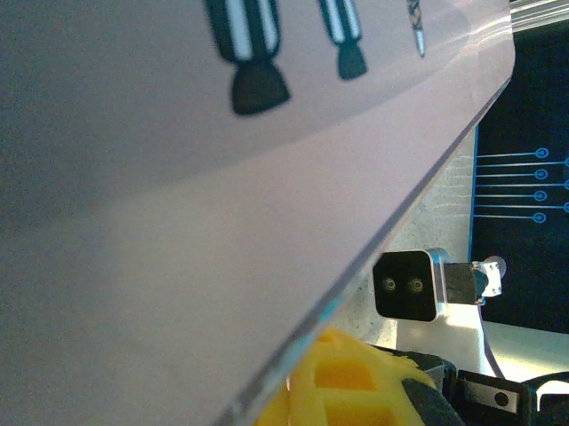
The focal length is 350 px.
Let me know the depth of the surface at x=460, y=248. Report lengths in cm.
50.8 cm or so.
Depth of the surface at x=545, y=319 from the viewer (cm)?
That's 53.6 cm.
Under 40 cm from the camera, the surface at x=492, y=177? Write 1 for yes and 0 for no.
0
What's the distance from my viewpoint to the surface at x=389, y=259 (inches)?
The surface at x=389, y=259 sits about 8.4 in away.
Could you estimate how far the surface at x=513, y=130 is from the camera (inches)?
Looks like 23.9 in.
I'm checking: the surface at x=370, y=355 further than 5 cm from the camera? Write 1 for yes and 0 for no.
1
